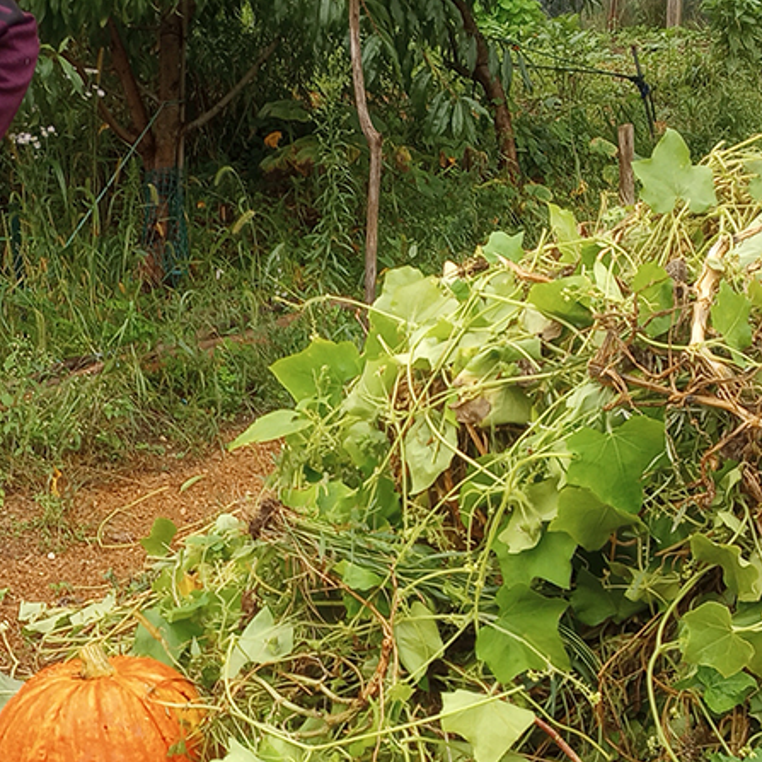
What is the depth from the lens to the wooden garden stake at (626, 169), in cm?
352.1
